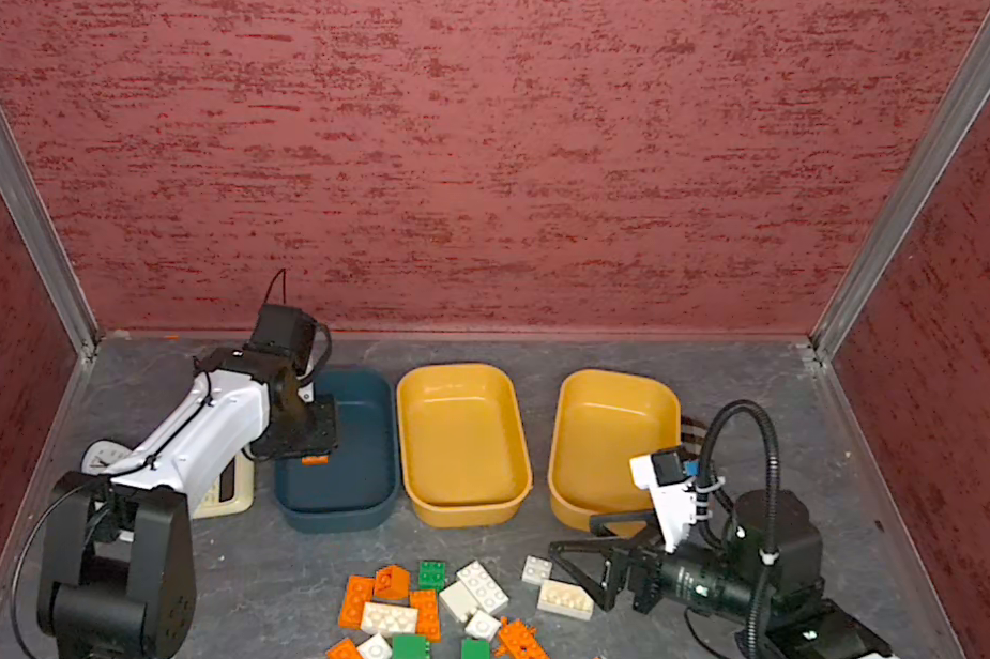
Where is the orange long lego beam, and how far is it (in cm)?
(519, 644), 90.4 cm
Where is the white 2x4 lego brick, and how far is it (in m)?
(474, 587), 0.948 m
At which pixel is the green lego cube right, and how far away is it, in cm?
(474, 657), 87.9 cm
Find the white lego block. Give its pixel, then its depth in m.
(457, 595), 0.944 m
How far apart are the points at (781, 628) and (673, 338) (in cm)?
69.9
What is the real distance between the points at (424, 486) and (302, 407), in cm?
27.8
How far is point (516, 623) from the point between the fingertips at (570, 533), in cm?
18.8
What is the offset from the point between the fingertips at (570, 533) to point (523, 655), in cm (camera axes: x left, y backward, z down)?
3.4, -10.8, 15.8
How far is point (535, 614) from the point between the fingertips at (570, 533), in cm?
20.0
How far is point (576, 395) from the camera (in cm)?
110.8
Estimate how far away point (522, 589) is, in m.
0.957
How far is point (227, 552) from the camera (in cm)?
100.0
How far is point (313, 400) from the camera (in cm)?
90.3
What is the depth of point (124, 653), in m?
0.542
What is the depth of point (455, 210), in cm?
109.9
